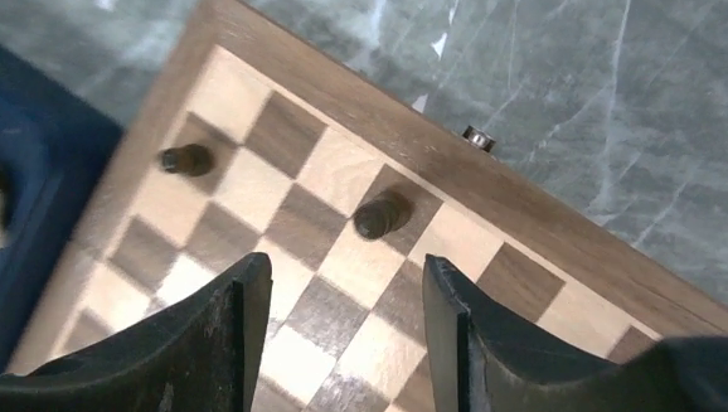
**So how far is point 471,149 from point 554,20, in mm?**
They're about 72 mm apart.

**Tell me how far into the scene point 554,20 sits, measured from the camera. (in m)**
It's about 0.242 m away.

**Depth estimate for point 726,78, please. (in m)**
The depth is 0.230 m.

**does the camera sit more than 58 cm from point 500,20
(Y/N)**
N

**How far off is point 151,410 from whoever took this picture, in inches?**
It's about 2.8 in away.

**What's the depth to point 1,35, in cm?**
30.4 cm, roughly.

